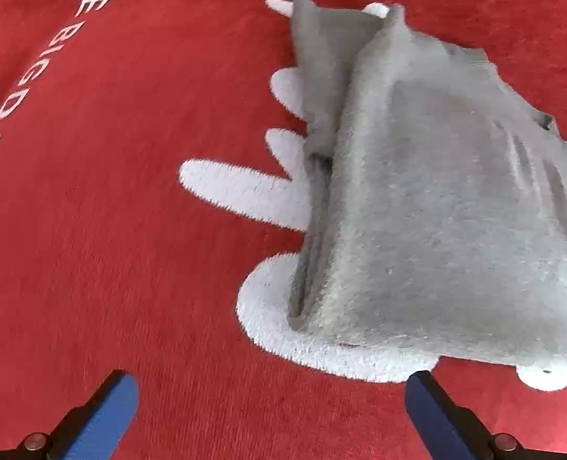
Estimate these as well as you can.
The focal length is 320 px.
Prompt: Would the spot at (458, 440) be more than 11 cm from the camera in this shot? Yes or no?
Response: No.

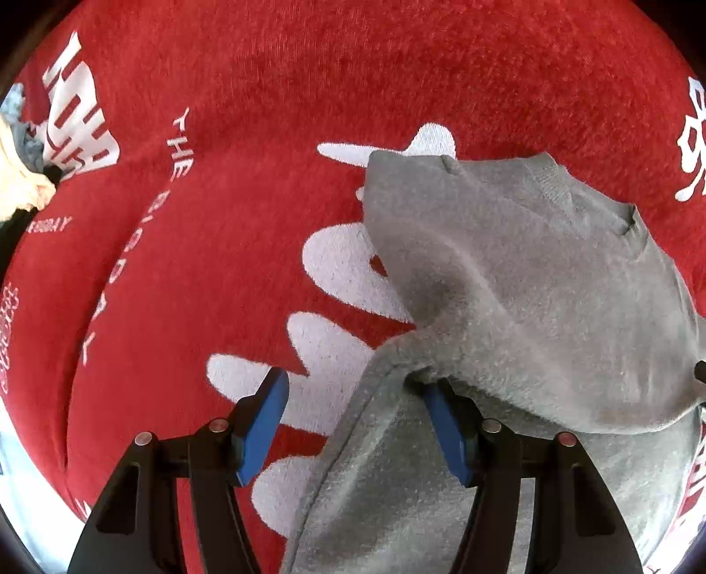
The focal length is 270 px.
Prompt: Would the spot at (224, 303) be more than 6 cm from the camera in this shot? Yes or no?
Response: Yes.

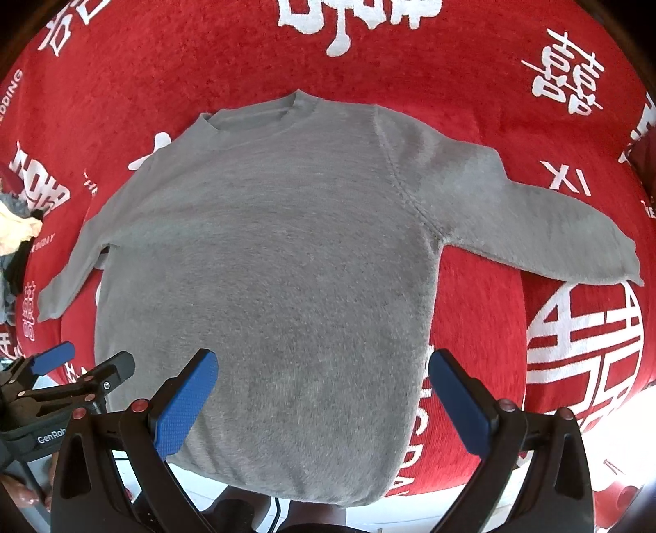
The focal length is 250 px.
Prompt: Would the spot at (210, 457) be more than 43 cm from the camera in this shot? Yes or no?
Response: No.

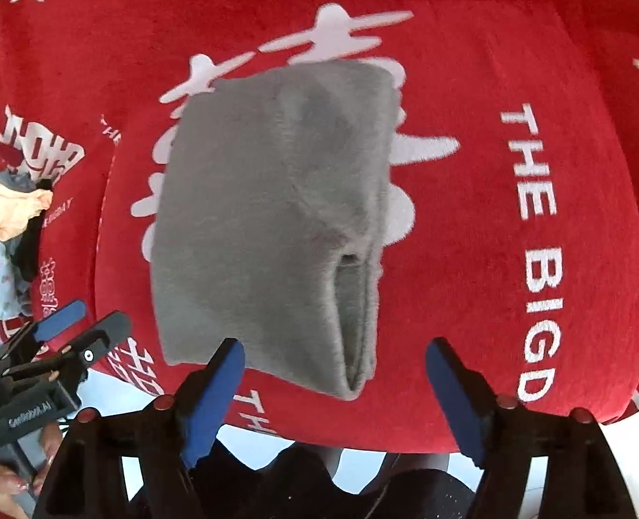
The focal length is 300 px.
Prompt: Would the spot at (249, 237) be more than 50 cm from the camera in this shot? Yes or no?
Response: No.

